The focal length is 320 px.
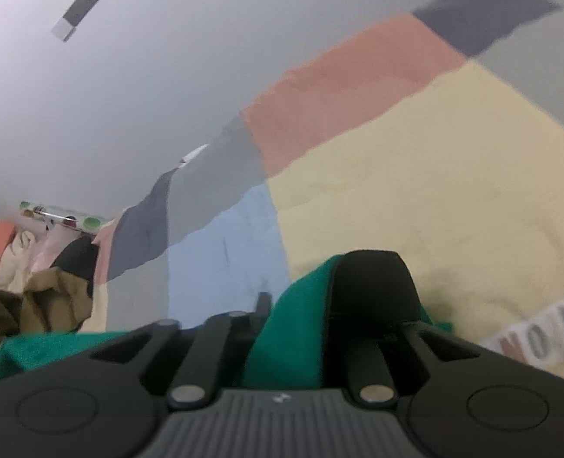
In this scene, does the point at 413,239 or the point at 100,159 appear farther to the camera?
the point at 100,159

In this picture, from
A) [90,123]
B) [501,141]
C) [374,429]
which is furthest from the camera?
[90,123]

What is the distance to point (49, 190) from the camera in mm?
1449

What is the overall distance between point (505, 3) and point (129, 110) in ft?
4.610

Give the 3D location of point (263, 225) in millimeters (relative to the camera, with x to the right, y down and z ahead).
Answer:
(-16, -3, 280)

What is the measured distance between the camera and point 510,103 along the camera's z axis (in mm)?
180

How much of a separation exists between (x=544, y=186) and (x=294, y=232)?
0.184 meters

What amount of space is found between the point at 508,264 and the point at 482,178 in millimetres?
60

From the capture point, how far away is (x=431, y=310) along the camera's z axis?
15.8cm

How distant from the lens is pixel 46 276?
0.406 metres

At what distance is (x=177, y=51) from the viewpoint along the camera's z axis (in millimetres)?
1107

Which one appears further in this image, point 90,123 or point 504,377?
point 90,123

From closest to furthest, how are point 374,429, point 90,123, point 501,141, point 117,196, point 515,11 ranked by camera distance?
point 374,429 < point 501,141 < point 515,11 < point 90,123 < point 117,196

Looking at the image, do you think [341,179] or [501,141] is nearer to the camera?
[501,141]

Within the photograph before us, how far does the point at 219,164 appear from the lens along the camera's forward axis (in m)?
0.367

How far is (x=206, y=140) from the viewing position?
1.419 metres

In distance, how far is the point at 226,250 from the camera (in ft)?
0.975

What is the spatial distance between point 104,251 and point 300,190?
36.8cm

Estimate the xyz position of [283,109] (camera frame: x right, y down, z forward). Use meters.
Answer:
(0.002, -0.129, 0.334)

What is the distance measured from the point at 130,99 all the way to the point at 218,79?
15.60 inches

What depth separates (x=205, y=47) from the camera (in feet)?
3.658

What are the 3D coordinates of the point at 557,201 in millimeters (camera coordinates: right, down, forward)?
(155, -15, 133)
